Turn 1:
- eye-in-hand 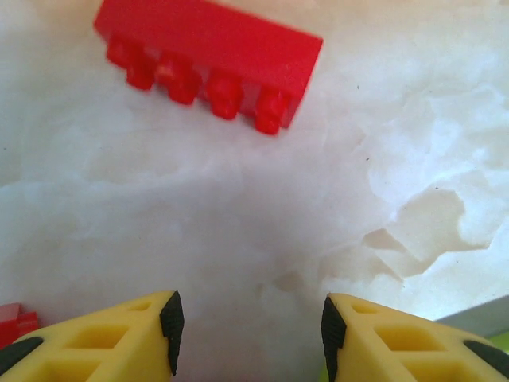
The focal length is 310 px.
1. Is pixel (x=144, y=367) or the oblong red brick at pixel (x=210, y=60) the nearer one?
Of pixel (x=144, y=367) and the oblong red brick at pixel (x=210, y=60), nearest the camera position is pixel (x=144, y=367).
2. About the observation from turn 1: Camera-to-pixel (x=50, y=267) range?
The estimated depth of pixel (x=50, y=267) from the camera is 11.2 centimetres.
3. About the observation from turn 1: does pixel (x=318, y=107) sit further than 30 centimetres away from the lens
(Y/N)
N.
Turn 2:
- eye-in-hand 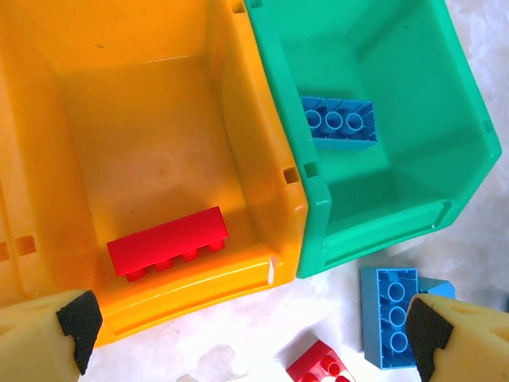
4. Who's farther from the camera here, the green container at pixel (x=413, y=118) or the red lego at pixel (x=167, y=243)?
Between the red lego at pixel (x=167, y=243) and the green container at pixel (x=413, y=118), the one that lies farther from the camera is the green container.
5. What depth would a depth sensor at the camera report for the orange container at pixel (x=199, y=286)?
The orange container at pixel (x=199, y=286) appears at a camera distance of 16.5 centimetres.
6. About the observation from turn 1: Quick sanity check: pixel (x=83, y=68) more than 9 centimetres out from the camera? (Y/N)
Y.
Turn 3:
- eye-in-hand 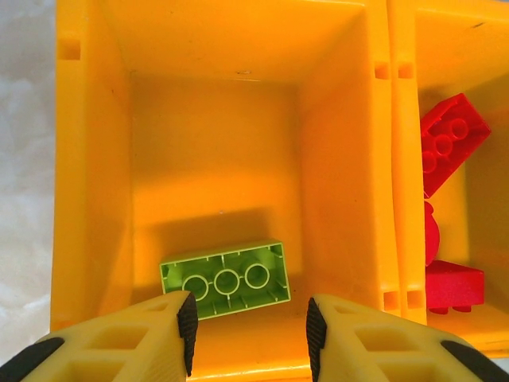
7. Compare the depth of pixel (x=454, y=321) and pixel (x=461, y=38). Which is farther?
Of pixel (x=454, y=321) and pixel (x=461, y=38), the one sitting further away is pixel (x=454, y=321).
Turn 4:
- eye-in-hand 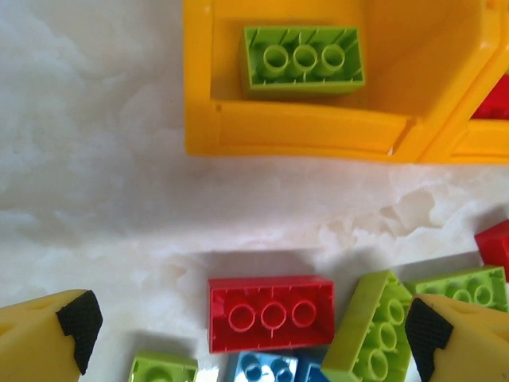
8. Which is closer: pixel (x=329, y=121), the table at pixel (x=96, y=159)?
In the depth comparison of pixel (x=329, y=121) and the table at pixel (x=96, y=159), the closer one is pixel (x=329, y=121).
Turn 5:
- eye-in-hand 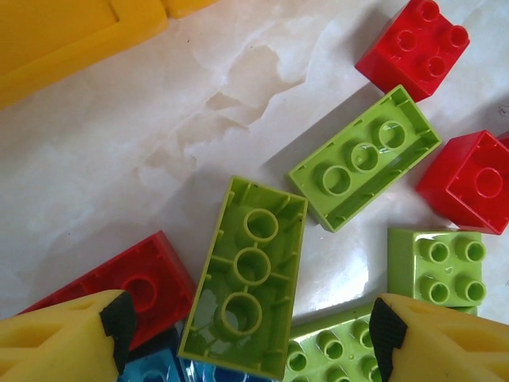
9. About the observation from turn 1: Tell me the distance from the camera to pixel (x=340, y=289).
In camera coordinates, pixel (x=340, y=289) has a depth of 11.3 centimetres.
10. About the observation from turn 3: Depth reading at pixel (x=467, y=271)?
Seen from the camera, pixel (x=467, y=271) lies at a depth of 17.6 centimetres.
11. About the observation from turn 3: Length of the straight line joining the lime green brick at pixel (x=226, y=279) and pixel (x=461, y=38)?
Straight-line distance, the lime green brick at pixel (x=226, y=279) to pixel (x=461, y=38): 16.1 centimetres.
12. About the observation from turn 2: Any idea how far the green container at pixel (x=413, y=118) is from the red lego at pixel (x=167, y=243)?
The direct distance between the green container at pixel (x=413, y=118) and the red lego at pixel (x=167, y=243) works out to 18.2 centimetres.
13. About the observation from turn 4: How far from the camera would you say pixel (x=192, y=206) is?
The range from the camera to pixel (x=192, y=206) is 17.2 centimetres.
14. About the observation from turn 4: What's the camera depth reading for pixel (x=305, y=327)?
The z-distance from the camera to pixel (x=305, y=327) is 16.2 centimetres.
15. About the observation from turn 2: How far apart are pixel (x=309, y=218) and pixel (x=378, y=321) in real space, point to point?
Measured in 3D, the distance from pixel (x=309, y=218) to pixel (x=378, y=321) is 10.7 centimetres.
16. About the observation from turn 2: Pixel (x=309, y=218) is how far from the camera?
The camera sees pixel (x=309, y=218) at a depth of 15.1 centimetres.
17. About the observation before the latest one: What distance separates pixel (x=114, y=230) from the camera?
The photo places pixel (x=114, y=230) at a depth of 16.3 centimetres.
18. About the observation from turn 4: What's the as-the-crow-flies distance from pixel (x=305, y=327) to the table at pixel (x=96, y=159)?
The estimated distance from the table at pixel (x=96, y=159) to pixel (x=305, y=327) is 14.0 centimetres.
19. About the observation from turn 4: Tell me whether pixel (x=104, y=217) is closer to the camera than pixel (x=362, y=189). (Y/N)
Y.
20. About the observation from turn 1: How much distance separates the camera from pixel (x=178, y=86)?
The z-distance from the camera to pixel (x=178, y=86) is 10.3 centimetres.
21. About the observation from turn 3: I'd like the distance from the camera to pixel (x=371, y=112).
Pixel (x=371, y=112) sits 12.0 centimetres from the camera.
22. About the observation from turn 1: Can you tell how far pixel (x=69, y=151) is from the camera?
The distance between the lens and pixel (x=69, y=151) is 11.6 centimetres.
